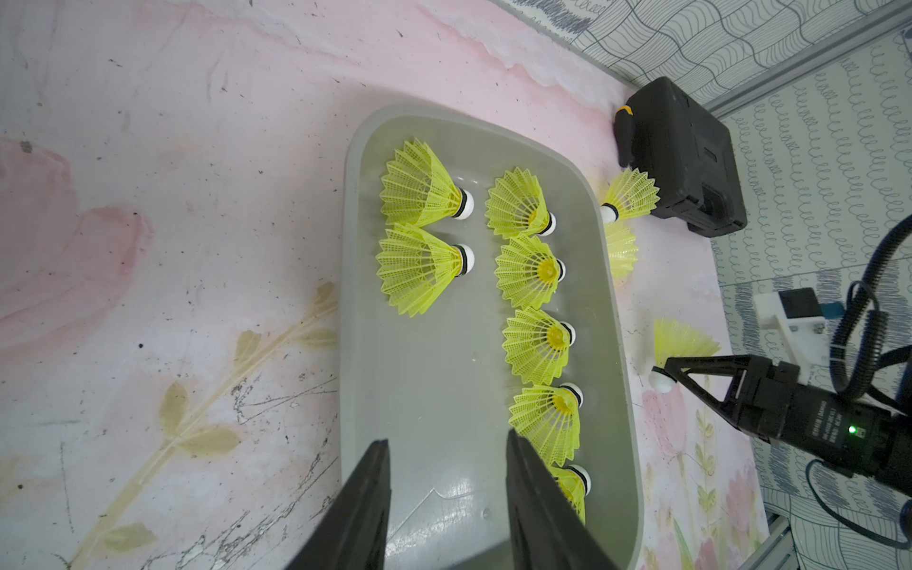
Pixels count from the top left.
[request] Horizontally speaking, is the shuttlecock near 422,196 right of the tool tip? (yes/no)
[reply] No
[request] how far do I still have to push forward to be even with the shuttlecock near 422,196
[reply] 0.172 metres
